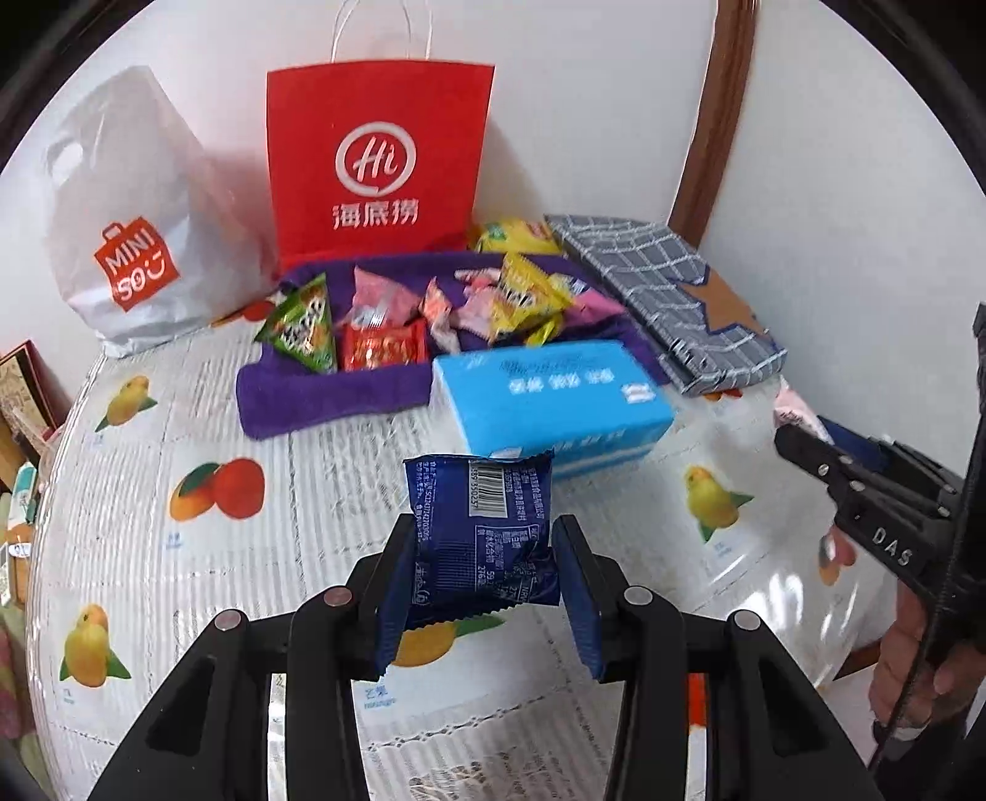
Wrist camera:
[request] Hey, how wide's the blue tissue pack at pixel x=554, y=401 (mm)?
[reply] 92 millimeters
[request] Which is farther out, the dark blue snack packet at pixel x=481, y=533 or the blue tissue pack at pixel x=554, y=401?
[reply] the blue tissue pack
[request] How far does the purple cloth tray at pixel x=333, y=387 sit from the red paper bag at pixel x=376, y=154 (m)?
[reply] 0.258 meters
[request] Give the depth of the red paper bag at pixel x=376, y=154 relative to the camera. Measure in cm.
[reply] 30.1 centimeters
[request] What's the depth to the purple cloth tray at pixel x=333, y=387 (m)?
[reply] 0.246 meters
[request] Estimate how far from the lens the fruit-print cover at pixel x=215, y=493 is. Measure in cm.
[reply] 21.3 centimeters
